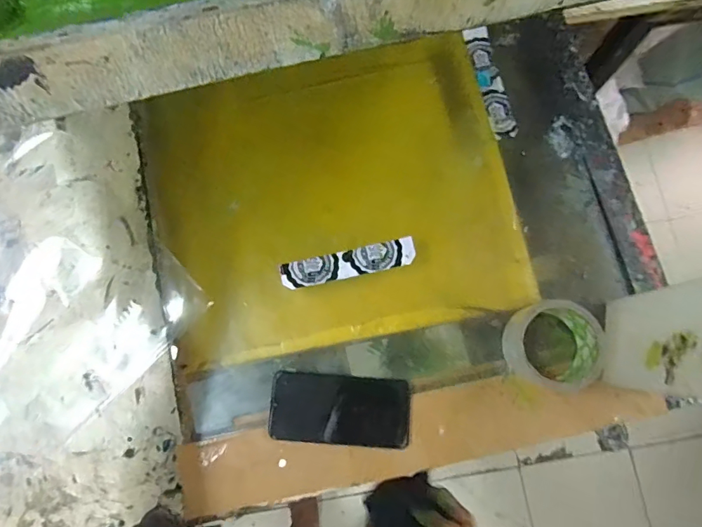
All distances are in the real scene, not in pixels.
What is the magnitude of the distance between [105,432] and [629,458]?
1.247 metres

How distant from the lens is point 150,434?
509 millimetres

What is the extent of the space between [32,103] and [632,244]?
57.6 centimetres

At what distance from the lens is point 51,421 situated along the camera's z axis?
0.513 meters

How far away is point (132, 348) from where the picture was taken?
528mm

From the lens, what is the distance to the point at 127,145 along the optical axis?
0.573 metres

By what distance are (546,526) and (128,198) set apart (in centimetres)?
131.9

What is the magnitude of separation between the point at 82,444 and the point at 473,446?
1.414ft

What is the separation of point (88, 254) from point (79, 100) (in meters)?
0.347

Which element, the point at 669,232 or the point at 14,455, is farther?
the point at 669,232

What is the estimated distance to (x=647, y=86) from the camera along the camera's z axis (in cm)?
125.1

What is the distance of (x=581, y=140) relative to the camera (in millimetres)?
560

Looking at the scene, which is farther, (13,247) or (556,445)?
(556,445)

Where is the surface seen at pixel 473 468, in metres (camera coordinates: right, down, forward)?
(0.320, 0.533, 1.195)

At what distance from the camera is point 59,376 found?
0.522 m

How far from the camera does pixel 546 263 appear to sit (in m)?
0.571

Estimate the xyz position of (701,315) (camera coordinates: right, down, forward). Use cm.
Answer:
(28.2, 4.2, 37.0)

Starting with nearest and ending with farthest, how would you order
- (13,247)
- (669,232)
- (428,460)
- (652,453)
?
(428,460) < (13,247) < (652,453) < (669,232)

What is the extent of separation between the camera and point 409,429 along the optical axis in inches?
19.71

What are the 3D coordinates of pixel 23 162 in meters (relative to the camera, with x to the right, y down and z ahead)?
(-0.410, -0.126, 0.575)

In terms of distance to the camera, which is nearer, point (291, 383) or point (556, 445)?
point (291, 383)

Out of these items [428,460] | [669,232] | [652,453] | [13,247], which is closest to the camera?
[428,460]

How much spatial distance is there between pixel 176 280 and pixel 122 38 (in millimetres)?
341
